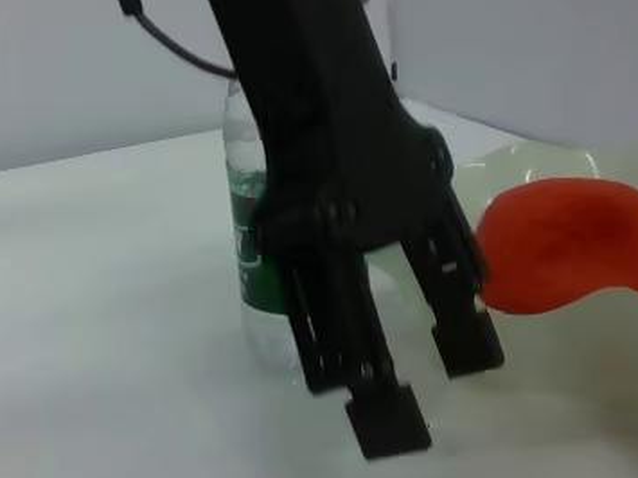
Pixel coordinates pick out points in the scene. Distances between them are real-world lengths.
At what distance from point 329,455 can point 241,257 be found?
10.3 centimetres

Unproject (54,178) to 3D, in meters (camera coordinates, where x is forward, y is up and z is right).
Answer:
(0.807, 0.045, -0.198)

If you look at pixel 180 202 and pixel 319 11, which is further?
pixel 180 202

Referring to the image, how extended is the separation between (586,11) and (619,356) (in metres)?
0.370

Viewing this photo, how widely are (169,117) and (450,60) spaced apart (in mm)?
236

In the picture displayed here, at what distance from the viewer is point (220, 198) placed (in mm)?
737

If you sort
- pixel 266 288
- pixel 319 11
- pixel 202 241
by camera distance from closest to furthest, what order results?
pixel 319 11
pixel 266 288
pixel 202 241

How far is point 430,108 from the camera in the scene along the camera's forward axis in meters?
0.923

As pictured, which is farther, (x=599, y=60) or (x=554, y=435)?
(x=599, y=60)

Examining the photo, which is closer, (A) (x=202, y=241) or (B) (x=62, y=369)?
(B) (x=62, y=369)

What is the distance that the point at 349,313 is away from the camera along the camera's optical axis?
0.318 metres

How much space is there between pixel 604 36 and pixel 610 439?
37.3cm

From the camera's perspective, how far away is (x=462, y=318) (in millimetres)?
365

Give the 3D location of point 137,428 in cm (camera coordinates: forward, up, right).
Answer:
(45.2, -7.9, -7.6)

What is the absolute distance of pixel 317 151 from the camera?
1.042 ft

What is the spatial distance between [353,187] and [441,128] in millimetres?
561

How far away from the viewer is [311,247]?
1.048 ft

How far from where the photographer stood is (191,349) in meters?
0.520

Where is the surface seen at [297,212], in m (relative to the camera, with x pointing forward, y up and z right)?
(0.316, 0.008, -0.006)

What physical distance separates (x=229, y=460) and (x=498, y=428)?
107mm

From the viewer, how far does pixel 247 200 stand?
46.4 centimetres

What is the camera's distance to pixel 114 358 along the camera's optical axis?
51.6 centimetres

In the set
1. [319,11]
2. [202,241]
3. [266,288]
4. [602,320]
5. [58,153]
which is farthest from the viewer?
[58,153]
